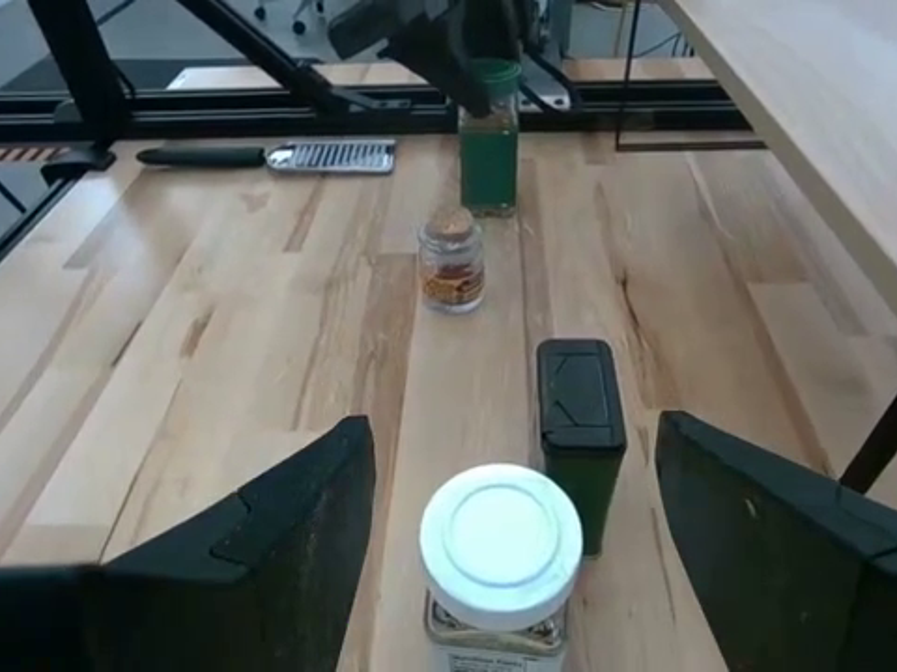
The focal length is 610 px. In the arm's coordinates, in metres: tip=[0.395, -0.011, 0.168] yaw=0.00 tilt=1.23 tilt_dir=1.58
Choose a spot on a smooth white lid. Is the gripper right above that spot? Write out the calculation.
Smooth white lid: at (499, 529)
Where the gripper would land: (511, 608)
Error right in the image ≈ -0.002 m
Error up in the image ≈ 0.021 m
Image right, in the arm's axes = (cos(yaw), sin(yaw)) = (cos(0.00), sin(0.00)) = (1.000, 0.000)
Image up, in the arm's axes = (-sin(yaw), cos(yaw)) = (0.000, 1.000)
Move = error right * image right + error up * image up = -0.002 * (1.000, 0.000) + 0.021 * (0.000, 1.000) = (-0.002, 0.021) m
New position = tip + move = (0.395, -0.011) + (-0.002, 0.021) = (0.393, 0.010) m
Distance to move = sqrt((-0.002)^2 + 0.021^2) = 0.021 m
Lined up (within 0.02 m)? 0.021 >= 0.02, so no
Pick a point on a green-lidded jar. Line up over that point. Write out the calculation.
Green-lidded jar: at (488, 131)
Where the gripper would land: (511, 608)
Error right in the image ≈ 0.003 m
Error up in the image ≈ 0.348 m
Image right, in the arm's axes = (cos(yaw), sin(yaw)) = (cos(0.00), sin(0.00)) = (1.000, 0.000)
Image up, in the arm's axes = (-sin(yaw), cos(yaw)) = (0.000, 1.000)
Move = error right * image right + error up * image up = 0.003 * (1.000, 0.000) + 0.348 * (0.000, 1.000) = (0.003, 0.348) m
New position = tip + move = (0.395, -0.011) + (0.003, 0.348) = (0.398, 0.337) m
Distance to move = sqrt(0.003^2 + 0.348^2) = 0.348 m
Lined up before moving (within 0.02 m)? 0.348 >= 0.02, so no
